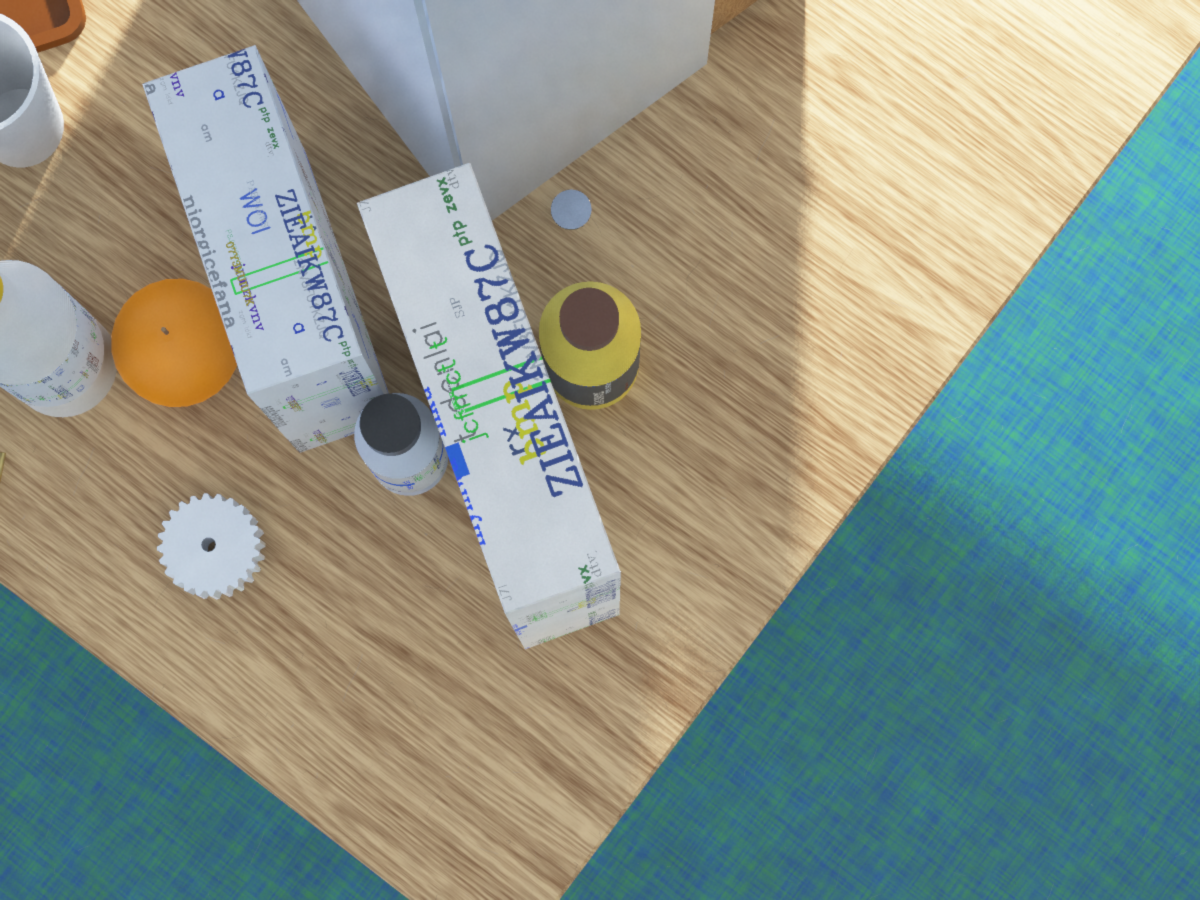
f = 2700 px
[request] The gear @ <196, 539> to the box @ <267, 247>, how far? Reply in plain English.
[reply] Looks like 0.23 m.
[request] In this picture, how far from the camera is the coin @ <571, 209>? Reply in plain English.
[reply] About 1.50 m from the camera.
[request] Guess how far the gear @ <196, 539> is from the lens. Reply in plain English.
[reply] Estimated at 1.45 m.
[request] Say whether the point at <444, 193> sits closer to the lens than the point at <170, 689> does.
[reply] yes
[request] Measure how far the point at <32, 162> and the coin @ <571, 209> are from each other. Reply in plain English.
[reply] Roughly 0.30 m in a straight line.
